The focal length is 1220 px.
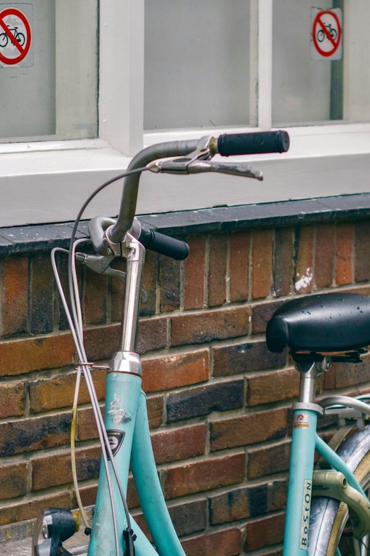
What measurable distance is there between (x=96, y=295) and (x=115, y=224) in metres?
0.52

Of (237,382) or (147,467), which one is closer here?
(147,467)

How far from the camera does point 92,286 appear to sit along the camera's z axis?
2550mm

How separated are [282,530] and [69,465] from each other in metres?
0.71

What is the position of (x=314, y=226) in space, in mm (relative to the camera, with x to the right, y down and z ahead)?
(317, -126, 2993)

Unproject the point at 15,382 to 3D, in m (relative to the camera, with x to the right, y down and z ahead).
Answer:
(-0.34, 0.21, 2.44)

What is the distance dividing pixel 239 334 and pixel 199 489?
14.7 inches

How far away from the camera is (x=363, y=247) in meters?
3.13

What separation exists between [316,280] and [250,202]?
288 millimetres

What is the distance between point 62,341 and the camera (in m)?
2.51

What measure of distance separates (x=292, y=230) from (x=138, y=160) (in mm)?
1036

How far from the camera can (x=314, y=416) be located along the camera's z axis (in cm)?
254

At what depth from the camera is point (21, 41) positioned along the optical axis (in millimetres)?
2629

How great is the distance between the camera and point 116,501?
76.4 inches

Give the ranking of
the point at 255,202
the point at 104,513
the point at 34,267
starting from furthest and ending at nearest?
the point at 255,202
the point at 34,267
the point at 104,513

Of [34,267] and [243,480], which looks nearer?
[34,267]

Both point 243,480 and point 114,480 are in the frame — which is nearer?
point 114,480

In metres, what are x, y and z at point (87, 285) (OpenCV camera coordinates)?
(-0.20, 0.01, 2.54)

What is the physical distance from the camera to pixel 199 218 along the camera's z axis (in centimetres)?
273

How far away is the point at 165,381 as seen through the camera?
2715 millimetres

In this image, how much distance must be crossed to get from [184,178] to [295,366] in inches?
19.6

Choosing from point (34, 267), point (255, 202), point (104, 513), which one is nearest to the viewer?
point (104, 513)

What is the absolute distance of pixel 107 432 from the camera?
202cm
